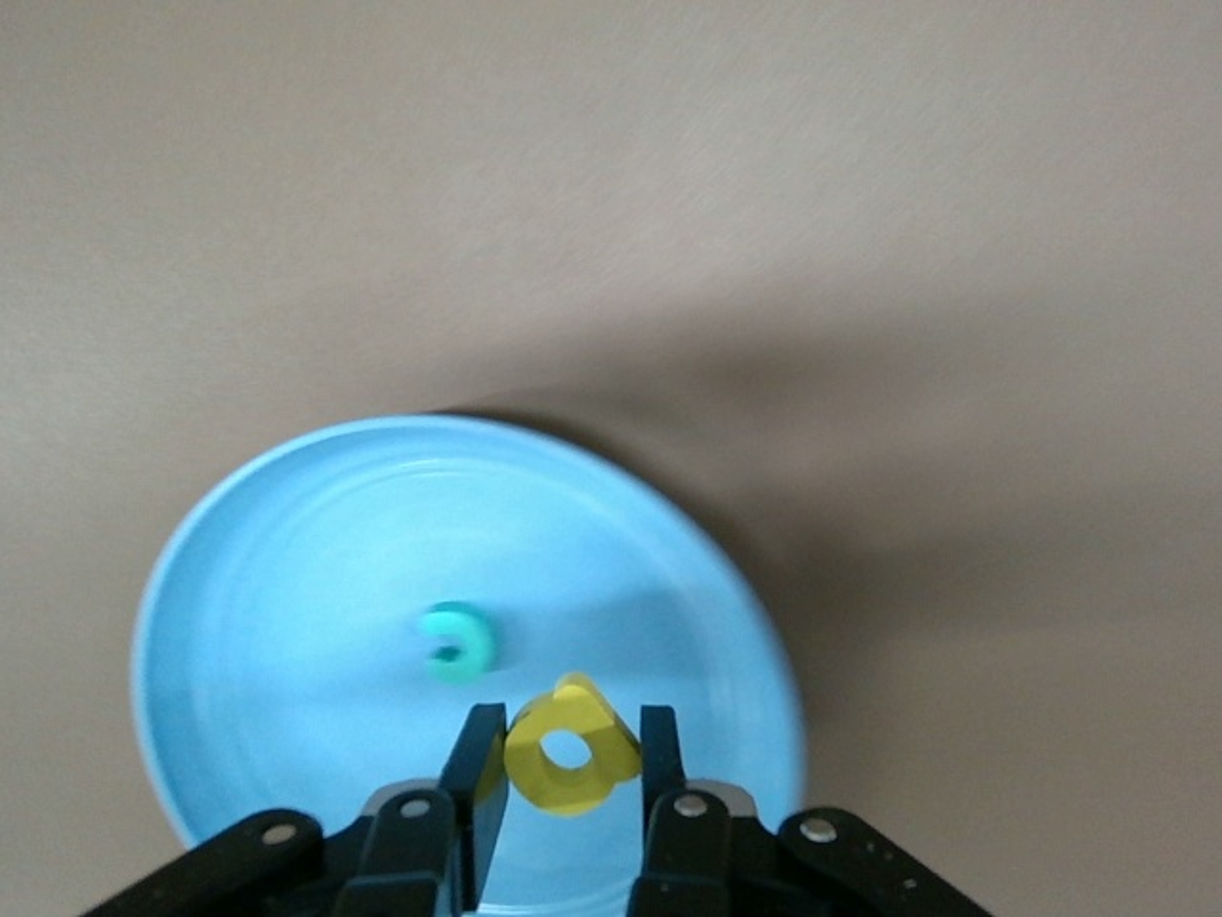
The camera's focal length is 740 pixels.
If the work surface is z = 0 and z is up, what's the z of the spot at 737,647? Measured up from the work surface, the spot at 737,647 is at 1.6 centimeters.
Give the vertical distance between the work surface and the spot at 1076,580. Measured up from the work surface, the spot at 1076,580 is at 0.0 centimeters.
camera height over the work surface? The lens's height over the work surface is 20.3 centimeters.
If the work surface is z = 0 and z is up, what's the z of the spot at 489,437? Measured up from the work surface, the spot at 489,437 is at 1.8 centimeters.
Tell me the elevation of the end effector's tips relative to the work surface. The fingertips are 6.2 centimeters off the work surface.
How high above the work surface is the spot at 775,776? Measured up from the work surface, the spot at 775,776 is at 2.0 centimeters.
